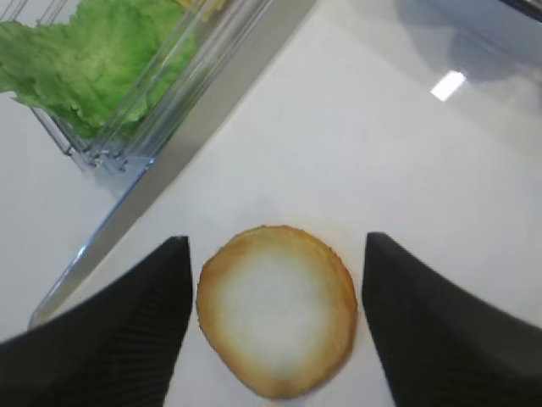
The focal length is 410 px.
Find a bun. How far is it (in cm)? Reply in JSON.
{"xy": [276, 309], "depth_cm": 24.3}
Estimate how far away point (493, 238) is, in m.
0.22
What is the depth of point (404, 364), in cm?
9.0
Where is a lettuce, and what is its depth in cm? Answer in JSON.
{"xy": [92, 60], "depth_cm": 26.0}
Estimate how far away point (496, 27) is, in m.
0.22
